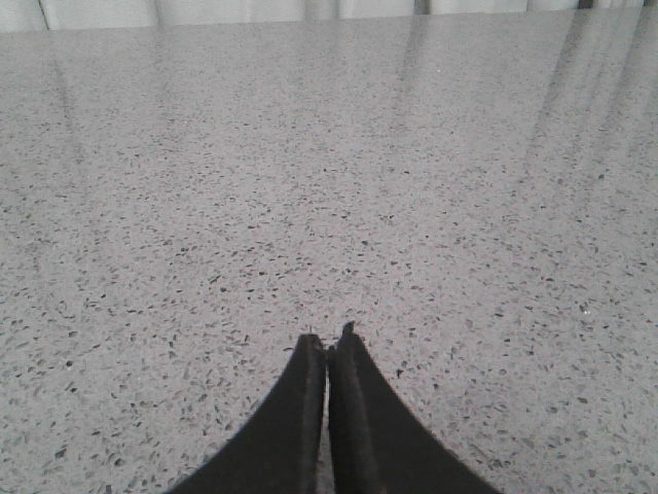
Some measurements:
front-most of pixel x=628, y=233, pixel x=125, y=395 = pixel x=125, y=395
camera-nearest of pixel x=41, y=467 and pixel x=226, y=116 = pixel x=41, y=467
distance between pixel x=226, y=116 and pixel x=330, y=255 = 0.168 m
est. distance pixel x=125, y=395 to pixel x=628, y=233 = 0.221 m
dist pixel x=605, y=273 to pixel x=41, y=467 = 0.210 m
